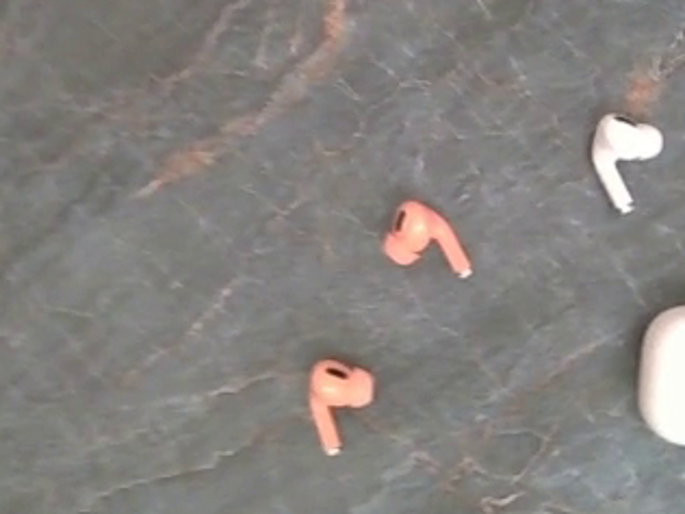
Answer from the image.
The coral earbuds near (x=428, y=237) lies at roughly 29.5 cm from the camera.
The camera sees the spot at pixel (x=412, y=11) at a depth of 30.8 cm.
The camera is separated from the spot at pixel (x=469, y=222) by 30.2 cm.
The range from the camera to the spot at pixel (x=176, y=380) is 31.3 cm.
